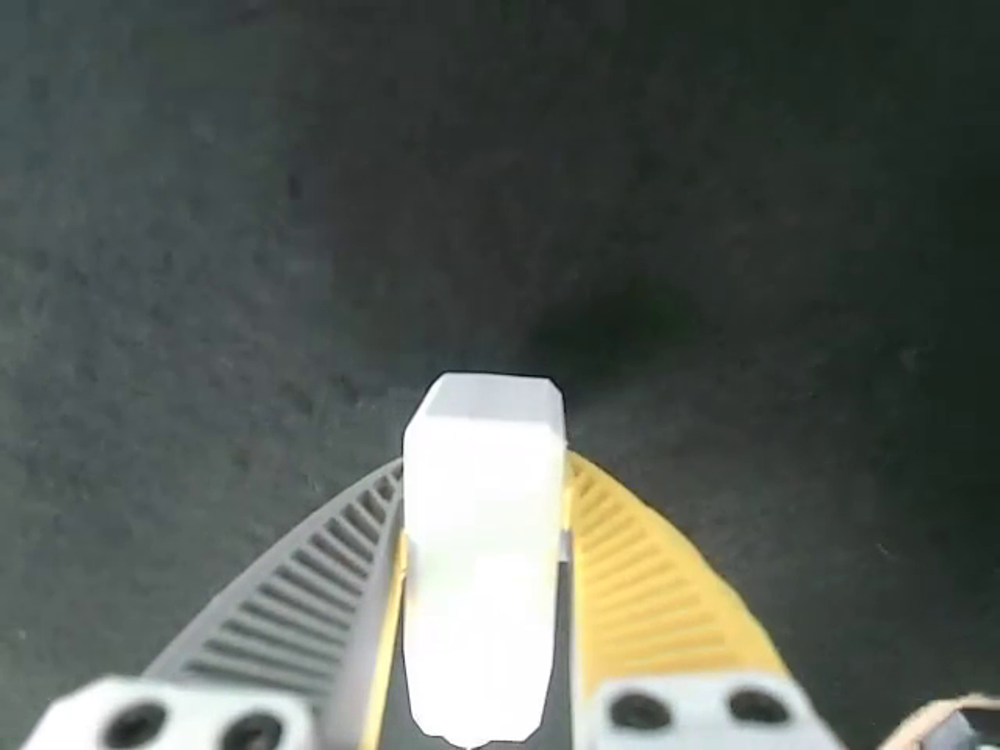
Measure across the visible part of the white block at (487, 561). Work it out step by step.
Physical span ≈ 2.3 cm
Endpoints: (408, 561), (558, 561)
Span in pixels = 558 - 408 = 150 px
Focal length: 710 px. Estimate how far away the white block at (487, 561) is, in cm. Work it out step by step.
Distance = focal length × physical span / span in pixels = 710 × 2.3 / 150 = 10.9 cm
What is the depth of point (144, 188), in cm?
13.1
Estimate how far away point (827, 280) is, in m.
0.12
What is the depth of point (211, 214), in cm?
13.1
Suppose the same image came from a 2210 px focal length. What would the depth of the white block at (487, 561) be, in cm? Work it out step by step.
Distance = focal length × physical span / span in pixels = 2210 × 2.3 / 150 = 33.9 cm
